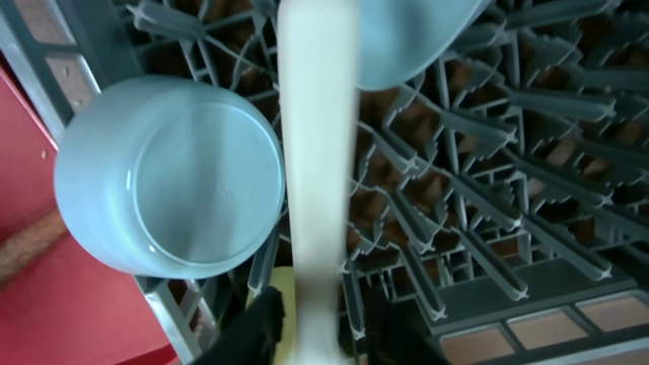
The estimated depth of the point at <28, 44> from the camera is 0.146 metres.
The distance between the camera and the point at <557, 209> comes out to 0.271 metres.
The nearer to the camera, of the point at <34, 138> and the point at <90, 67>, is the point at <90, 67>.
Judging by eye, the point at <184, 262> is 0.154 metres from the camera.
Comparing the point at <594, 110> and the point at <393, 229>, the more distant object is the point at <393, 229>.
